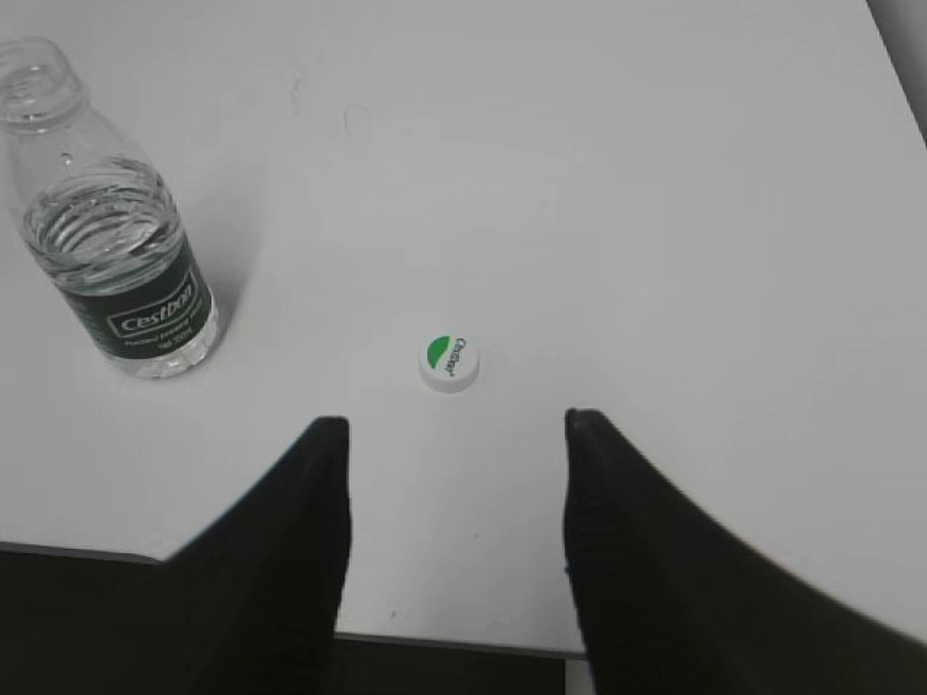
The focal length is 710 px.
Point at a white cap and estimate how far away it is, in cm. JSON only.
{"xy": [449, 361], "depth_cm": 36.1}
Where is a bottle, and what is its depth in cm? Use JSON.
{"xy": [102, 228], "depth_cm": 28.5}
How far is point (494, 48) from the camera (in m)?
0.520
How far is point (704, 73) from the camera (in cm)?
52.0
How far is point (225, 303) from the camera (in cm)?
38.6
